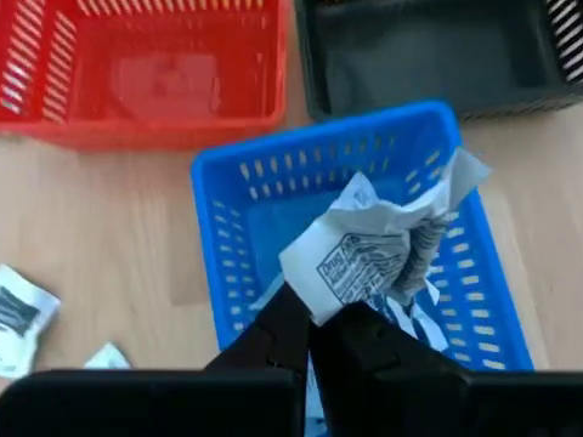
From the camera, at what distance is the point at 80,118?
23.5cm

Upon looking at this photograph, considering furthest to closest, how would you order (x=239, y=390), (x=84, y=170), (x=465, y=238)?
(x=84, y=170), (x=465, y=238), (x=239, y=390)

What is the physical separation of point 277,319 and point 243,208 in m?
0.145

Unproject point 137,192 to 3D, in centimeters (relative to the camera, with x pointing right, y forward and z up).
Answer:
(-9.1, 22.7, 1.5)

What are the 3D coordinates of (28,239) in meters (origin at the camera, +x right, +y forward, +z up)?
(-0.157, 0.224, -0.013)

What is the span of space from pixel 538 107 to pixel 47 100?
0.874 ft

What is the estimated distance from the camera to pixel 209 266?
0.159 m

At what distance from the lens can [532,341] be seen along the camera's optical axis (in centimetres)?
20.3

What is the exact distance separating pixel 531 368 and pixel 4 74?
0.892 feet

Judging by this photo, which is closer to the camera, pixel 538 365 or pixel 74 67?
pixel 538 365

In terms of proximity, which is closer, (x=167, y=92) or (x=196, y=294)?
(x=196, y=294)

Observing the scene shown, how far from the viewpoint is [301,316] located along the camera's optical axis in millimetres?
77

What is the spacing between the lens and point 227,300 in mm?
164

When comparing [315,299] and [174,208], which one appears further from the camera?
[174,208]

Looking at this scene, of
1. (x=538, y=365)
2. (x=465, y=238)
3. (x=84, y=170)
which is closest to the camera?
(x=465, y=238)

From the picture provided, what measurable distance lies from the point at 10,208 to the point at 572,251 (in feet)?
1.043

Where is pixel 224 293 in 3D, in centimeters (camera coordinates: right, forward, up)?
(-2.8, 16.1, -3.1)

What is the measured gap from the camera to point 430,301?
20.0cm

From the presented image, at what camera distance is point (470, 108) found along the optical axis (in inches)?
7.32

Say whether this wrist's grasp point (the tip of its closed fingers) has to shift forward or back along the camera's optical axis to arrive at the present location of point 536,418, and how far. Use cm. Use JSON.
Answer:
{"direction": "back", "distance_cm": 7.2}

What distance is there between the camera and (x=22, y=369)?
200 mm

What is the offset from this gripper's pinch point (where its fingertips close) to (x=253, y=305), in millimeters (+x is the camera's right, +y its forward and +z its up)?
(-23, 83, -23)

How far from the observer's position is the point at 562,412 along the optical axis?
3.7 cm

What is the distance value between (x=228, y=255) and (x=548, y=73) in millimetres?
203

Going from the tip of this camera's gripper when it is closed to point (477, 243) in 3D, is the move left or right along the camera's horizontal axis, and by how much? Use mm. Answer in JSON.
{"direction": "right", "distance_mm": 70}

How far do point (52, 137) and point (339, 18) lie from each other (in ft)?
0.582

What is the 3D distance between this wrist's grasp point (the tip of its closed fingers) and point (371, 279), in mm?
27
